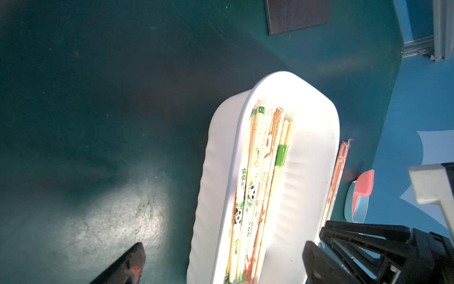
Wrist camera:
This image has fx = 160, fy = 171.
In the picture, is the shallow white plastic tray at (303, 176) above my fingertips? yes
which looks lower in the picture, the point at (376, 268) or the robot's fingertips the point at (376, 268)
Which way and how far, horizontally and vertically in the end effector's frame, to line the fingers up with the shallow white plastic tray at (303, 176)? 4.4 inches right, then 1.8 inches down
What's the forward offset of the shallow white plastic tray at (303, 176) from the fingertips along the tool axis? 4.8 inches
